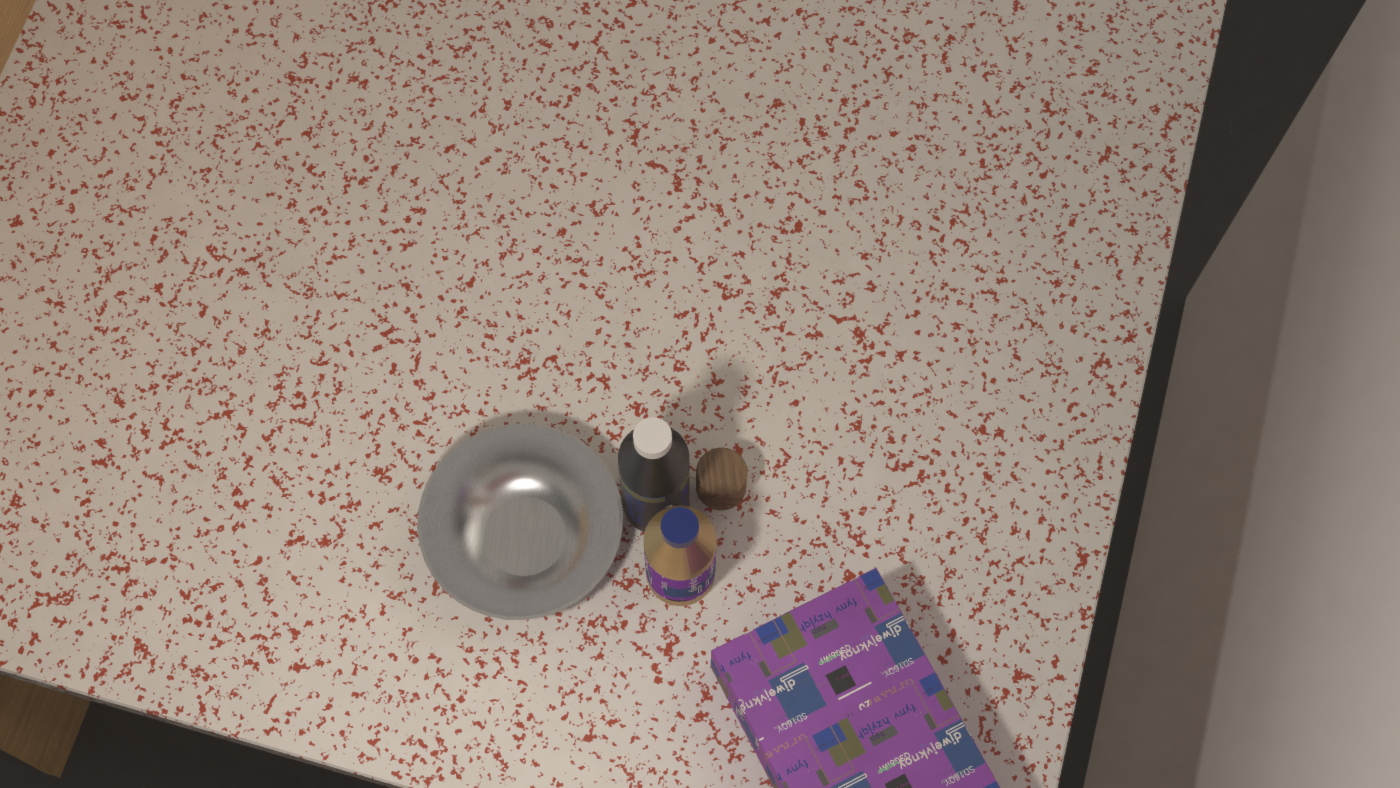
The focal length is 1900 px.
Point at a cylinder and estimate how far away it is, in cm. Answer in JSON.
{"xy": [721, 478], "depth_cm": 160.0}
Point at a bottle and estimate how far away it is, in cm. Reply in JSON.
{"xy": [680, 555], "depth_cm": 150.1}
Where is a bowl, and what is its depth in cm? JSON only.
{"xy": [520, 521], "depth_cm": 162.6}
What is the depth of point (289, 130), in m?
1.763
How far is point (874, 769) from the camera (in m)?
1.495
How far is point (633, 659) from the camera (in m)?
1.588
